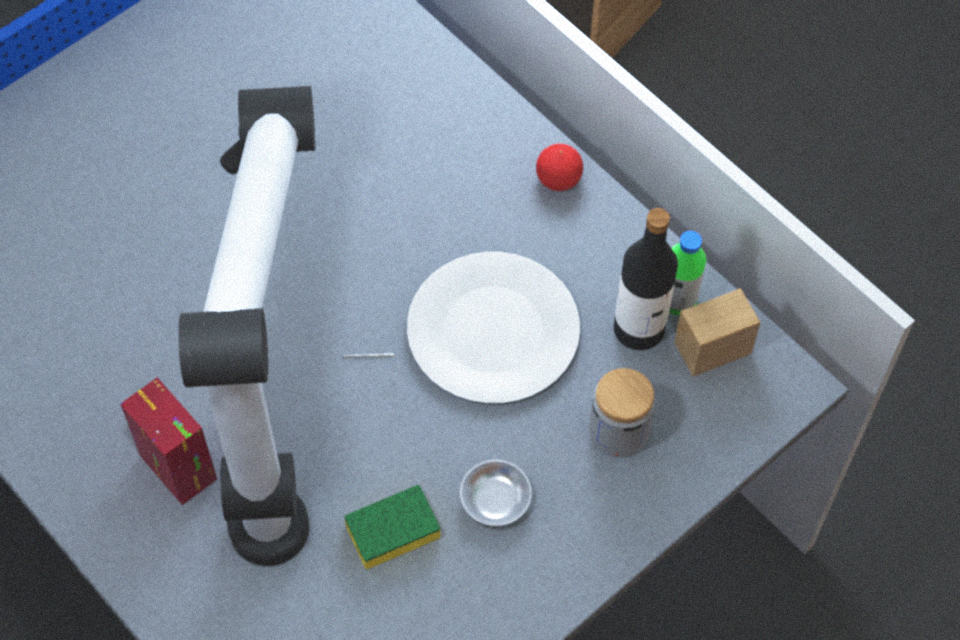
Euclidean distance the bottle at pixel (646, 286) to the box at pixel (169, 440)	0.68 metres.
the box at pixel (169, 440) depth estimate	2.32 metres.
the jar at pixel (621, 412) → the point at (900, 279) length	1.30 metres.
the jar at pixel (621, 412) depth	2.40 metres.
